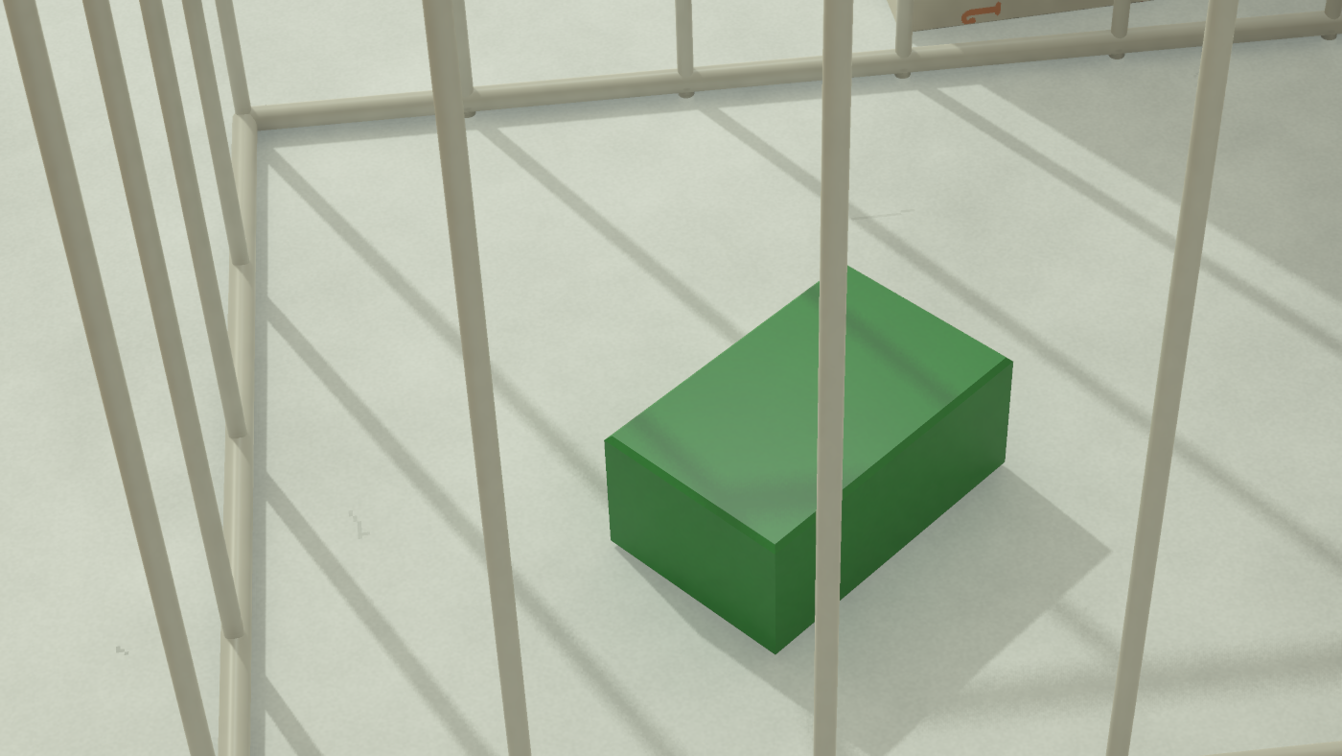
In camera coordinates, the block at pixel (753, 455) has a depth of 16.8 in.
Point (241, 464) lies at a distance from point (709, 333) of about 3.6 in.
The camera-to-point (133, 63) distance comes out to 21.8 in.
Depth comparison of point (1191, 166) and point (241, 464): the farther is point (241, 464).
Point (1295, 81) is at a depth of 21.2 in.
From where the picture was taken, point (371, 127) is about 21.1 in away.
